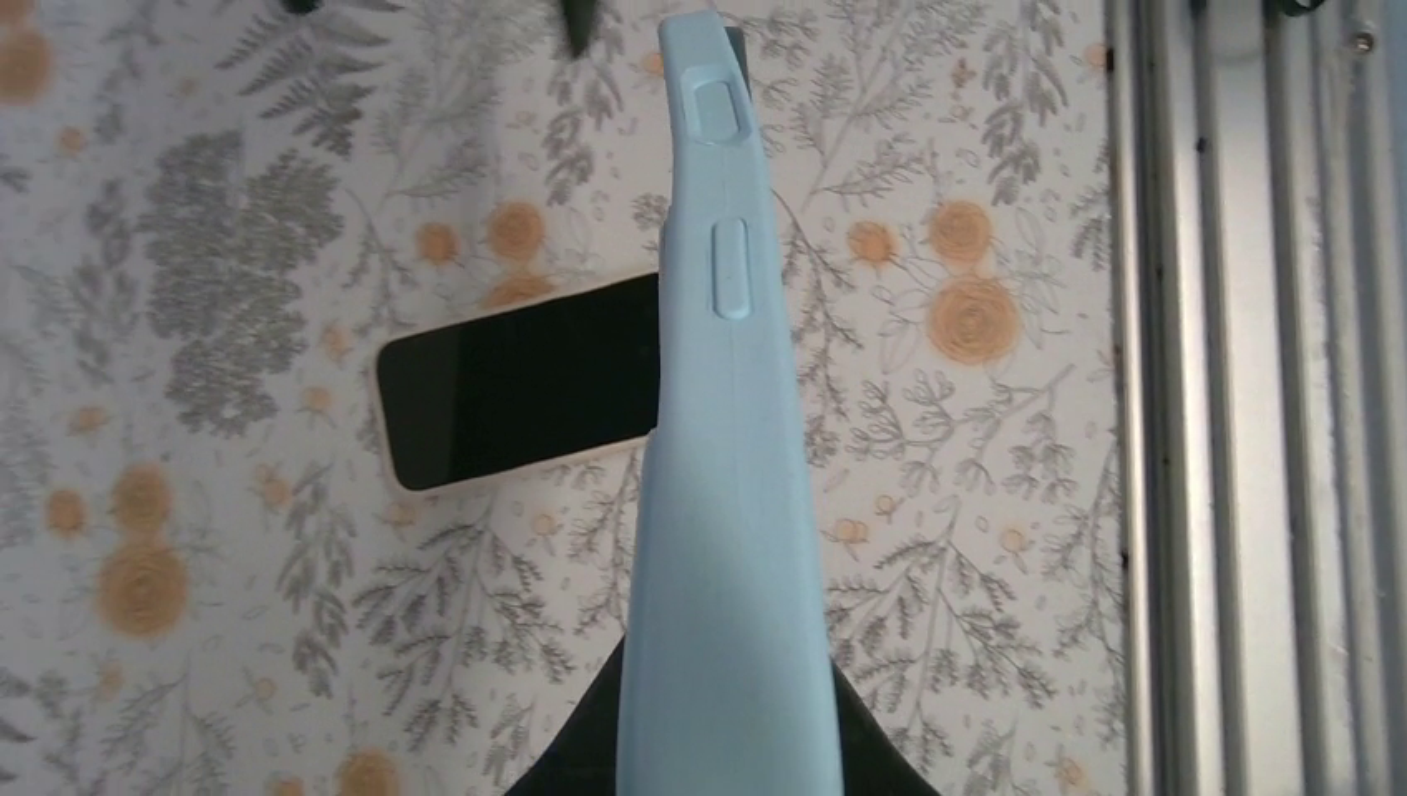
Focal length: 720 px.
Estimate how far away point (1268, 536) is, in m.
0.292
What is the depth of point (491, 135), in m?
0.344
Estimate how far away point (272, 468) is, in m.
0.335
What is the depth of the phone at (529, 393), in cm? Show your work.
Actual span ≈ 7.0 cm
Endpoints: (508, 311), (547, 462)
Apparent span = sqrt((547 - 508)^2 + (462 - 311)^2) = 156 px
Distance = focal length * actual span / apparent span = 720 * 7.0 / 156 = 32.3 cm
